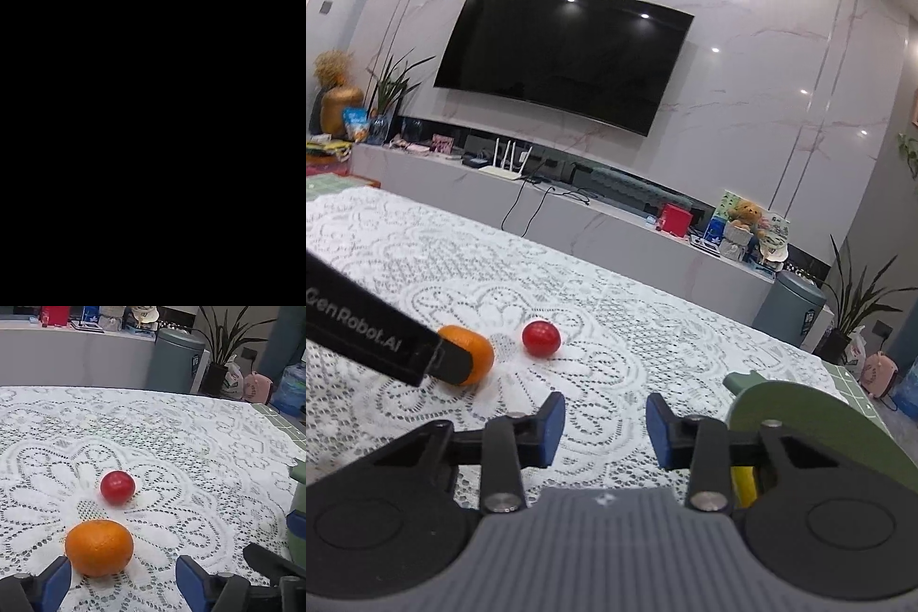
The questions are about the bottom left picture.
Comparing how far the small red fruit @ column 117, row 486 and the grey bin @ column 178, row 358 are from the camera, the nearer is the small red fruit.
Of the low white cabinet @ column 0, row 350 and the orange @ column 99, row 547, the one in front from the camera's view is the orange.
